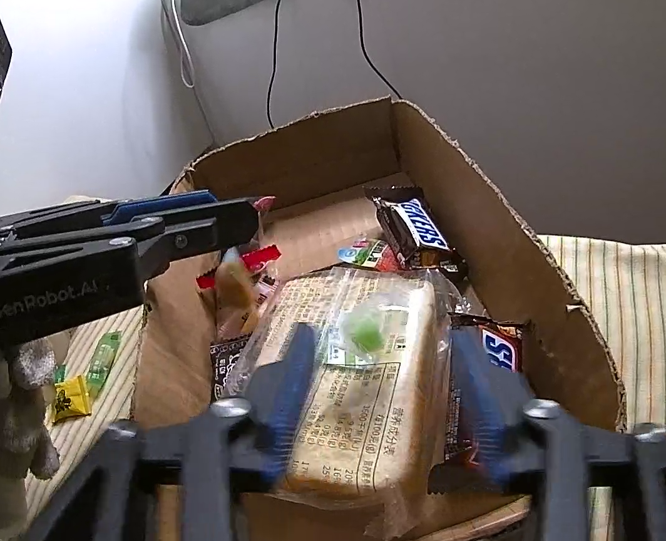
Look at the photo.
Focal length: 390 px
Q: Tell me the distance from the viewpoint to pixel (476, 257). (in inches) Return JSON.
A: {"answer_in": 7.6}
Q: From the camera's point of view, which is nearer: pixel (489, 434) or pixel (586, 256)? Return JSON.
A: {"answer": "pixel (489, 434)"}
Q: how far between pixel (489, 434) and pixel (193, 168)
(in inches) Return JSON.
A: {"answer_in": 9.9}
